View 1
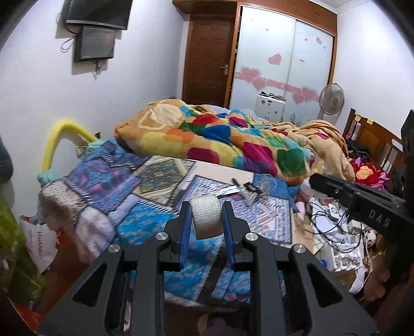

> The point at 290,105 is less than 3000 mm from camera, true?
yes
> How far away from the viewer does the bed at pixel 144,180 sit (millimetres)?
492
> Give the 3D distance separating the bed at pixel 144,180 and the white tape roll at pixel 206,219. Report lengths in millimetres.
427
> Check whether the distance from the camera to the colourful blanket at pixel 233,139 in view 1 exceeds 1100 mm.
no
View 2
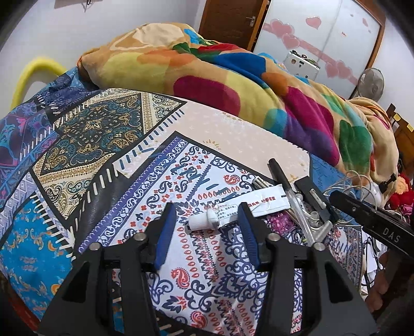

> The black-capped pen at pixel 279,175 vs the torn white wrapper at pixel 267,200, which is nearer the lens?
torn white wrapper
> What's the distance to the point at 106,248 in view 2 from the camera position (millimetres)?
66
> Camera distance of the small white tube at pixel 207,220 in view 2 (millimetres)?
118
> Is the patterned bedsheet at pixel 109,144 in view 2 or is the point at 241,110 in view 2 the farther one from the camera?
point at 241,110 in view 2
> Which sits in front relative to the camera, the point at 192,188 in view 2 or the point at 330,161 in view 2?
point at 192,188 in view 2
